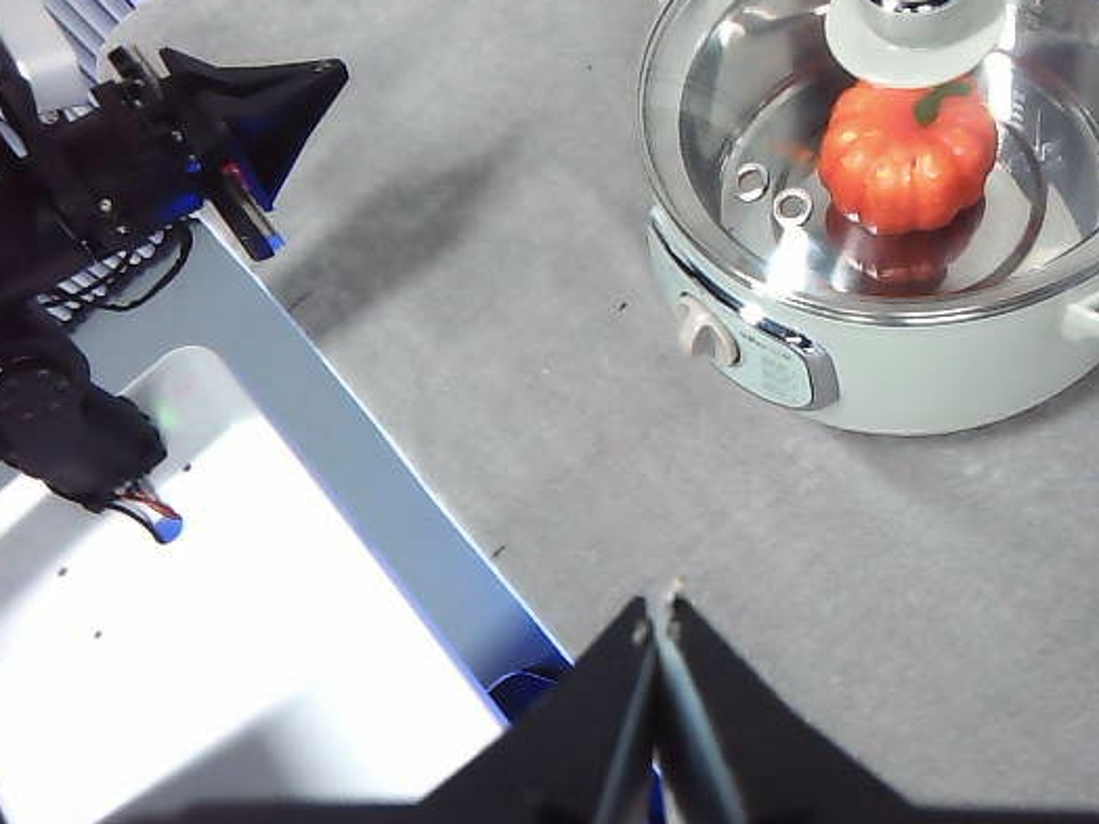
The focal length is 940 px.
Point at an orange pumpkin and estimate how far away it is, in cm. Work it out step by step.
Pixel: (909, 156)
Edge pixels: (820, 160), (994, 153)
Span in pixels = √((994 − 820)² + (160 − 153)²) = 174 px
Actual span ≈ 7.8 cm
Distance = focal length × actual span / span in pixels = 940 × 7.8 / 174 = 42.1 cm
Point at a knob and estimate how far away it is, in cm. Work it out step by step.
Pixel: (705, 336)
Edge pixels: (675, 309), (732, 365)
Span in pixels = √((732 − 675)² + (365 − 309)²) = 80 px
Actual span ≈ 3.7 cm
Distance = focal length × actual span / span in pixels = 940 × 3.7 / 80 = 43.5 cm
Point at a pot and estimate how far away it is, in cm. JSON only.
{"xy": [946, 330], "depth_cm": 36.8}
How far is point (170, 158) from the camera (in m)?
0.44
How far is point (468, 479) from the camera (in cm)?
52.9
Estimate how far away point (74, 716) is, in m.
0.52
